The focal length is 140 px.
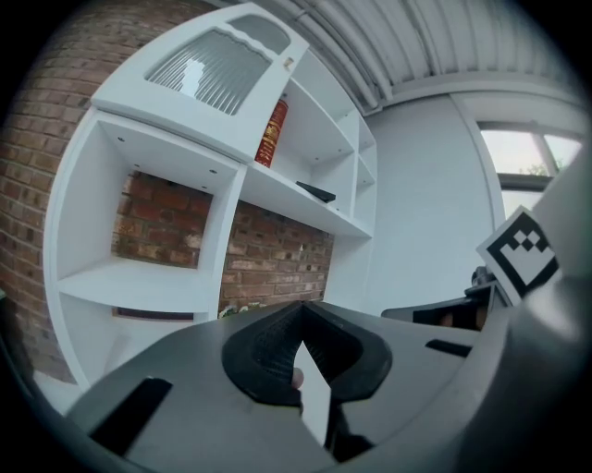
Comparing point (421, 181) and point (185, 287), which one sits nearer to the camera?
point (185, 287)

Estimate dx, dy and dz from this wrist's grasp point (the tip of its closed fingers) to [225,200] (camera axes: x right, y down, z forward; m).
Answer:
(-0.137, -0.117, 0.116)

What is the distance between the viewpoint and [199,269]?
0.312 metres

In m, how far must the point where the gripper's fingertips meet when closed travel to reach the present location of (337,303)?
0.760

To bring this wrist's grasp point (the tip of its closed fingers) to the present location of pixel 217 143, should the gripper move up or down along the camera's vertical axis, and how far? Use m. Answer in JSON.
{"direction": "up", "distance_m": 0.194}

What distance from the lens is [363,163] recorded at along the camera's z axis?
58.2 cm

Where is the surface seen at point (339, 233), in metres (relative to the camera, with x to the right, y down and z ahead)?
(0.229, -0.015, 0.762)

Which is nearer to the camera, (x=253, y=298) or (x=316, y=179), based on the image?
(x=253, y=298)

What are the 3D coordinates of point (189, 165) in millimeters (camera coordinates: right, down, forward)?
(-202, -130, 204)

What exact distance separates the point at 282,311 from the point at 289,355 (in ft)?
0.117

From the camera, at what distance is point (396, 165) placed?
2.844 feet

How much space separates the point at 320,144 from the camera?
52.4 centimetres

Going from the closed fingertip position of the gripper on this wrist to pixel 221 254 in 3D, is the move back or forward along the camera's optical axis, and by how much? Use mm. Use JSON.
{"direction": "forward", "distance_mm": 94}

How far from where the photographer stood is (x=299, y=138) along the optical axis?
50.6cm

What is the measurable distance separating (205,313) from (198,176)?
277 mm

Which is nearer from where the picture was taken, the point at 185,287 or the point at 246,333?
the point at 246,333

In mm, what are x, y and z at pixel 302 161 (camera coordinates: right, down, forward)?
(19, -365, 632)

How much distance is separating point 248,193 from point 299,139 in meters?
0.345

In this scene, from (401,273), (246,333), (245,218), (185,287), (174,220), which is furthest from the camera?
(401,273)

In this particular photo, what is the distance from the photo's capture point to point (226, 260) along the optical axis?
1.597ft

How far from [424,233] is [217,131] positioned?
1038 mm

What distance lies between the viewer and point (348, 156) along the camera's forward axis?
0.536m

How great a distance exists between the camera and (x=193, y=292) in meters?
0.215

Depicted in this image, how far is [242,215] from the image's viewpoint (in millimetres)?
522

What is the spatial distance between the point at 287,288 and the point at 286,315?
25.83 inches

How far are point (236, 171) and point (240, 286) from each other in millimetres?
468

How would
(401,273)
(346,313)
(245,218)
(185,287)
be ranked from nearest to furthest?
1. (346,313)
2. (185,287)
3. (245,218)
4. (401,273)
